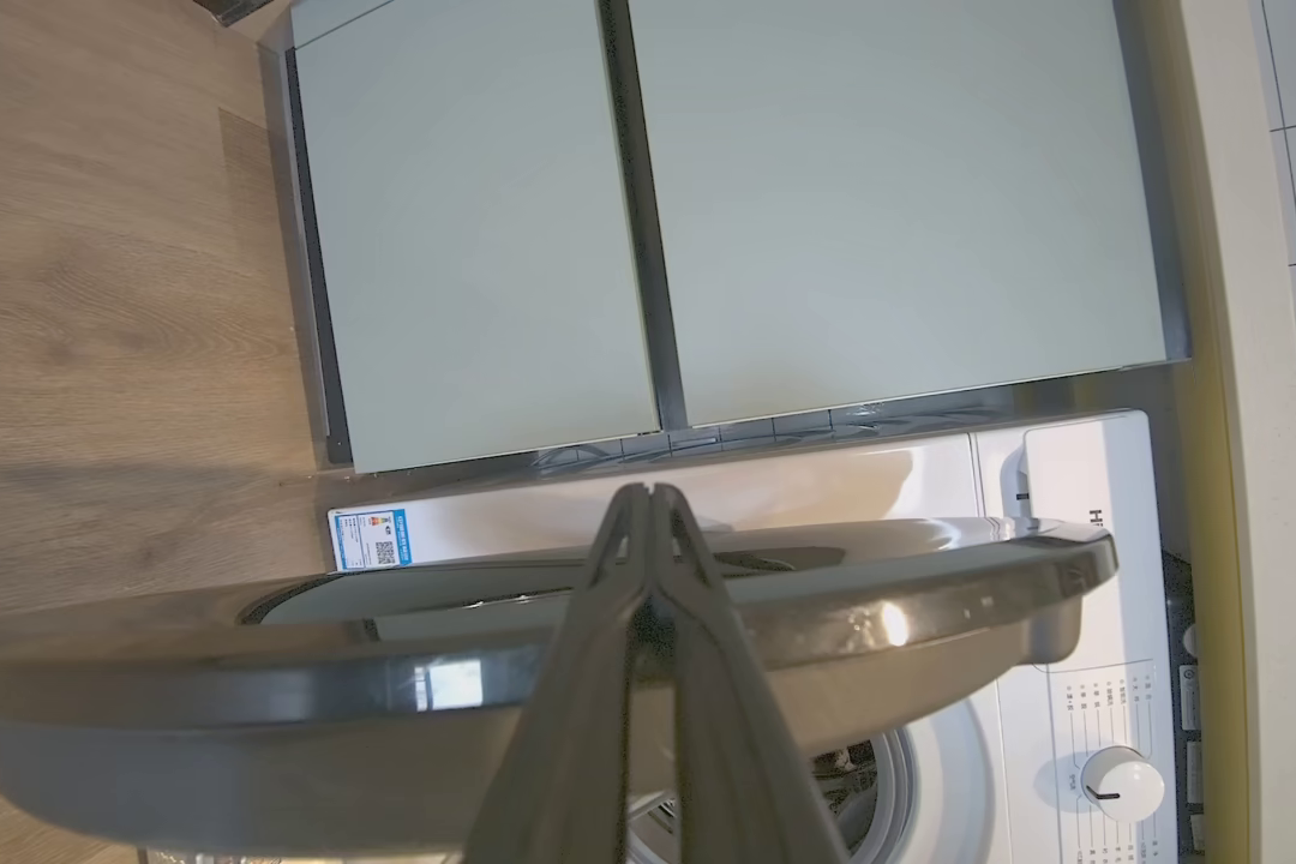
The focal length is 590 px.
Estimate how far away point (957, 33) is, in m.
0.426
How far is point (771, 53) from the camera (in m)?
0.471
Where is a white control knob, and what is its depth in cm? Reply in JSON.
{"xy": [1110, 787], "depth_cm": 39.7}
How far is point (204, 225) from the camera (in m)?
0.648
